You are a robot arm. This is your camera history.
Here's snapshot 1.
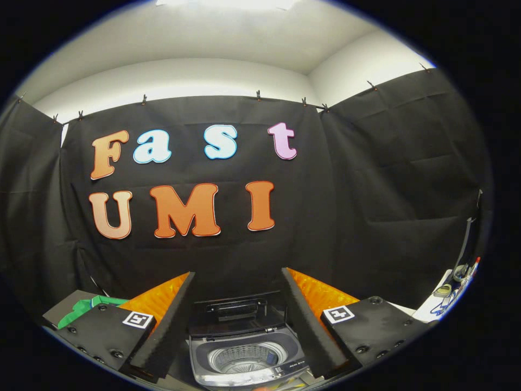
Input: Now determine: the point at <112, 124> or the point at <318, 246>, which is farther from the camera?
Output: the point at <318, 246>
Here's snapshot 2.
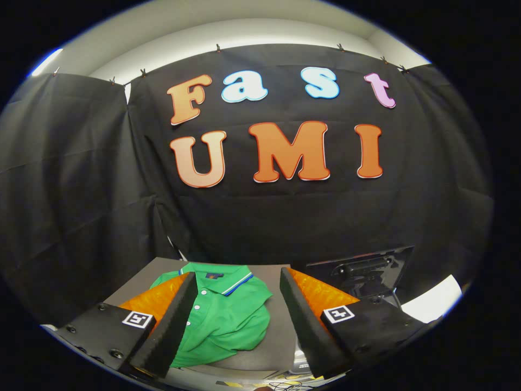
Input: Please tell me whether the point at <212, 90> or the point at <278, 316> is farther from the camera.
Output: the point at <212, 90>
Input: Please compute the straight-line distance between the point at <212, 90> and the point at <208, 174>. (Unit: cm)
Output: ~51.0 cm
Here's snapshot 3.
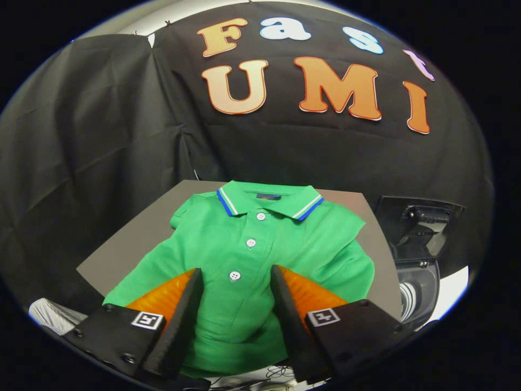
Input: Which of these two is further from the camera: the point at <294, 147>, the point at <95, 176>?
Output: the point at <294, 147>
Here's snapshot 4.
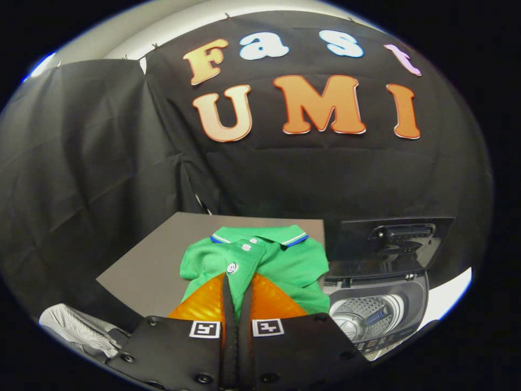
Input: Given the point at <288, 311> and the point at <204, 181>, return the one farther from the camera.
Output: the point at <204, 181>
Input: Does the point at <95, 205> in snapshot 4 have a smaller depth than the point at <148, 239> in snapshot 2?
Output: yes
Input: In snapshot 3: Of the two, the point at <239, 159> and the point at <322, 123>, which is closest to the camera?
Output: the point at <322, 123>
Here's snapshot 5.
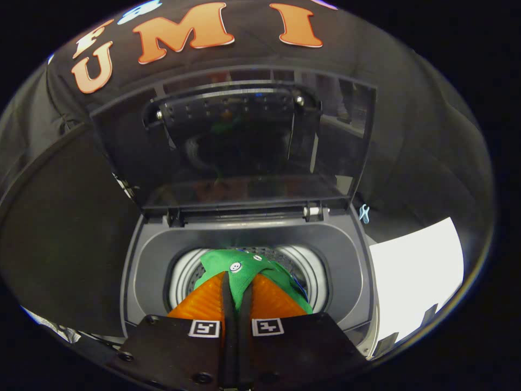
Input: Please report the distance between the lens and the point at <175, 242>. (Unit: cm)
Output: ~27.6 cm
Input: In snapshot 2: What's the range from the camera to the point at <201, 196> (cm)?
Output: ~86.3 cm
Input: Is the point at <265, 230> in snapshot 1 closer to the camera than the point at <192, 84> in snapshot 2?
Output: no
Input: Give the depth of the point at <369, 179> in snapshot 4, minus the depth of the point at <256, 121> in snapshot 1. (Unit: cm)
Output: -33.8 cm
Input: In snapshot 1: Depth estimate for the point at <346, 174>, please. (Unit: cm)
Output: ~117.3 cm
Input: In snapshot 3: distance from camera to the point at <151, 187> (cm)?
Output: ~65.5 cm
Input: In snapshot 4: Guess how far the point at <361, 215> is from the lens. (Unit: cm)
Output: ~82.2 cm
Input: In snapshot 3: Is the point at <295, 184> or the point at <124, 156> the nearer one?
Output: the point at <124, 156>
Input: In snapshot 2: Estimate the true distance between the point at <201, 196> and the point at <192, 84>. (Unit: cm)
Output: ~70.5 cm
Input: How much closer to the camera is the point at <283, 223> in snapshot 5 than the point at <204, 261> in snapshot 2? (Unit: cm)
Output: 77.0 cm
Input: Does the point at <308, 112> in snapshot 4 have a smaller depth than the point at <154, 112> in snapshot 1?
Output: yes
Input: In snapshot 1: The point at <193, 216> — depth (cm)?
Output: ~88.1 cm
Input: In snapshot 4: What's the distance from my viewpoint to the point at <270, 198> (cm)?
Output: ~93.0 cm
